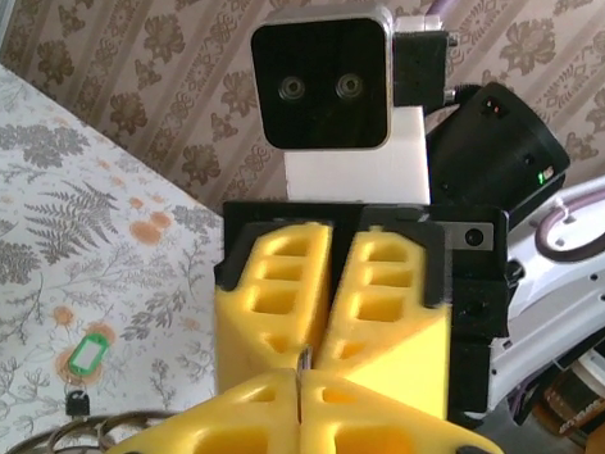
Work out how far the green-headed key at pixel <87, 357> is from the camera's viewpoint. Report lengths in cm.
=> about 44.7 cm
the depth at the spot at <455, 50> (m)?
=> about 0.653 m
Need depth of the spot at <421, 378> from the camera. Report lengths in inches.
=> about 4.2 in
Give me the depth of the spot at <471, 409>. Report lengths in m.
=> about 0.165 m
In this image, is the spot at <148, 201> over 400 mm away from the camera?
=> yes
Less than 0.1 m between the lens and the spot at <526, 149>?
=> no
